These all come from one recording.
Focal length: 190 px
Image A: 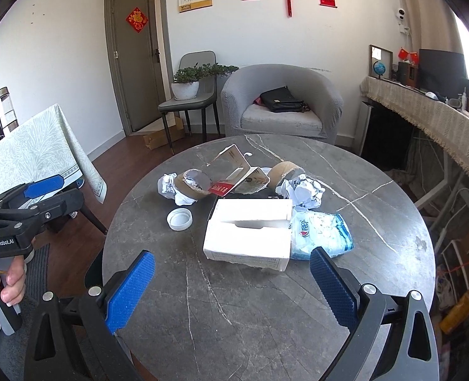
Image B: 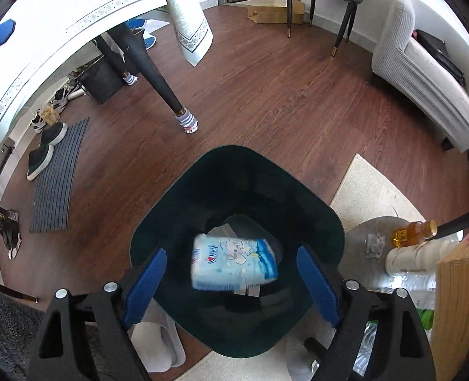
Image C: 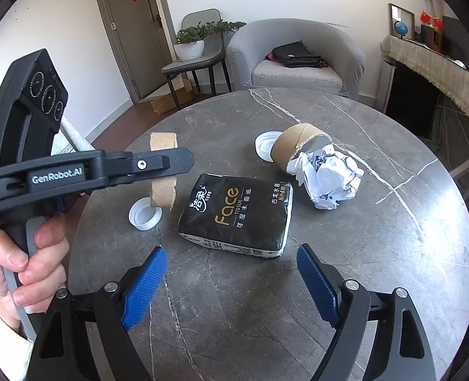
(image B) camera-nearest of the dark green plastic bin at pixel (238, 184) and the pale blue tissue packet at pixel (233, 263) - The pale blue tissue packet.
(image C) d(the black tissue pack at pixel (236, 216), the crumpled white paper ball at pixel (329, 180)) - 0.071 m.
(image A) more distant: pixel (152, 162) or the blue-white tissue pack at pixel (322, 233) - Pixel (152, 162).
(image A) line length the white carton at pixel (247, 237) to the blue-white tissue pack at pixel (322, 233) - 0.083 m.
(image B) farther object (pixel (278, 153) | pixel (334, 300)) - Pixel (278, 153).
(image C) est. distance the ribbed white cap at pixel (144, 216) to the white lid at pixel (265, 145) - 0.140 m.
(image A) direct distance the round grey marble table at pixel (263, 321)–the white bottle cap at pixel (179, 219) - 0.157 m.
